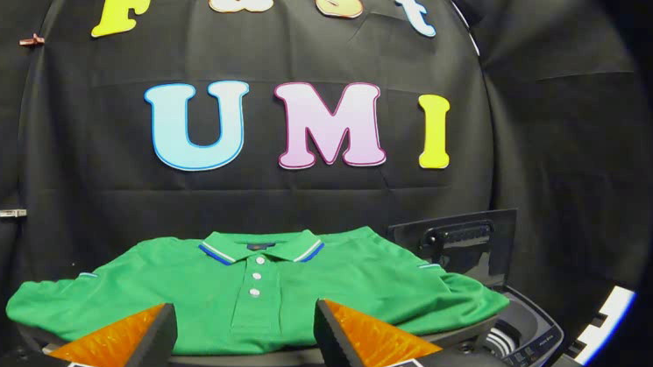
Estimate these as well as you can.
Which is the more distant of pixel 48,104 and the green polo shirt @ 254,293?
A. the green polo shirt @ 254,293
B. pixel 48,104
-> B
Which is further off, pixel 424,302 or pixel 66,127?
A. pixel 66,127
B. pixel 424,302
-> A
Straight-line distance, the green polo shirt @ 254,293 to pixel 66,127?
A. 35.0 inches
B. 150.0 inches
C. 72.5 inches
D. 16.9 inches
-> A
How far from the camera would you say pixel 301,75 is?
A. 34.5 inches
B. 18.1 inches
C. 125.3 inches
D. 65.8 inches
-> A
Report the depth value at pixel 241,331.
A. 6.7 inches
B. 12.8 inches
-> A
